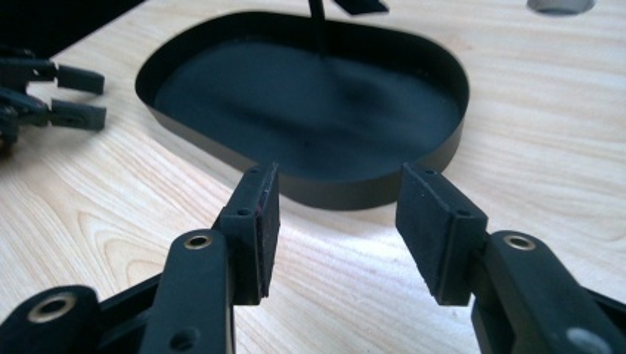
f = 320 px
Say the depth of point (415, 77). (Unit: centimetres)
Close to 25.3 centimetres.
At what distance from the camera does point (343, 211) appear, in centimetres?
19.4 centimetres from the camera.
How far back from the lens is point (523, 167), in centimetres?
Approximately 18.8 centimetres.
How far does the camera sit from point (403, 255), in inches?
Looks like 6.7 inches.
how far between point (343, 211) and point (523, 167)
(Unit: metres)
0.110 metres
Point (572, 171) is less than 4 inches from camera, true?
no
